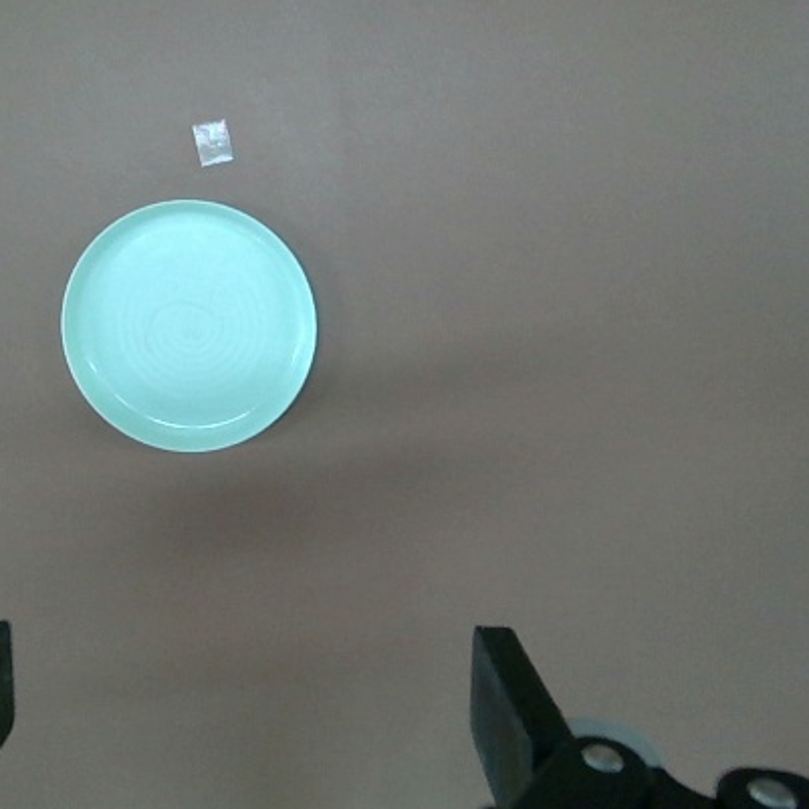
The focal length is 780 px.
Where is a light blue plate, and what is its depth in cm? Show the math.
Position in the image: (188, 319)
Edge pixels: (63, 325), (315, 325)
Apparent span = 315 - 63 = 252 px
True span ≈ 18.5 cm
Depth = focal length * true span / apparent span = 780 * 18.5 / 252 = 57.3 cm
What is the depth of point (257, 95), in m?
0.56
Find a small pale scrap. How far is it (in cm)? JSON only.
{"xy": [210, 136], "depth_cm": 56.6}
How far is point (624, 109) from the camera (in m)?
0.57
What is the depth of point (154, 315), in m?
0.58
